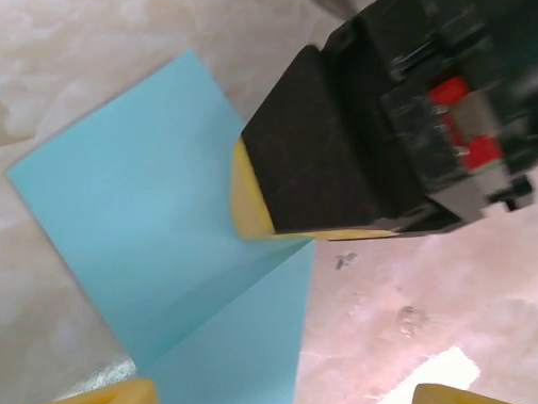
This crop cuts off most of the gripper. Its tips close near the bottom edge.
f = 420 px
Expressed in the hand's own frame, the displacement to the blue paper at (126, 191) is 0.071 meters left, 0.013 meters up and 0.110 meters forward.
